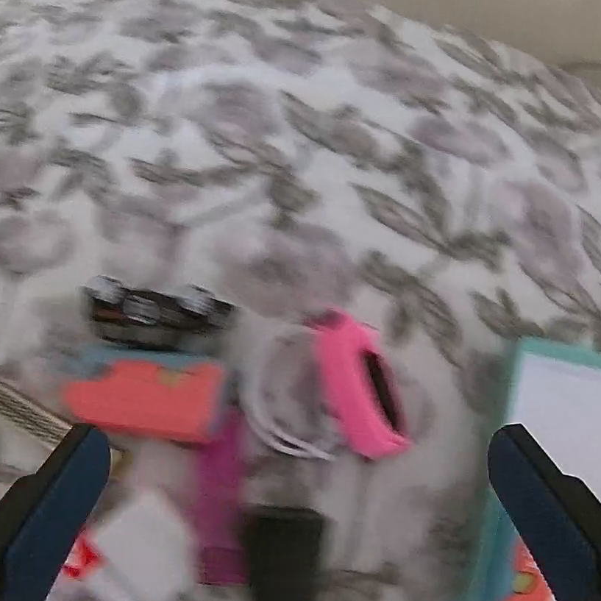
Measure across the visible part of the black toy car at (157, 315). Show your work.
Real size: about 2.7 cm
Opposite edges: (153, 349), (160, 292)
Size in pixels = sqrt((160 - 153)^2 + (349 - 292)^2) = 57 px
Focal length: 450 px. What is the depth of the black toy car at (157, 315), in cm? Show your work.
Depth = focal length * real size / size in pixels = 450 * 2.7 / 57 = 21.3 cm
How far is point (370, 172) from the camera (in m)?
0.268
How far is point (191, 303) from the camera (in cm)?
19.6
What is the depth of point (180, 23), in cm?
33.0
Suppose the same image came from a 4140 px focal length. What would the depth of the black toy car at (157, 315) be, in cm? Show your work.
Depth = focal length * real size / size in pixels = 4140 * 2.7 / 57 = 196.1 cm
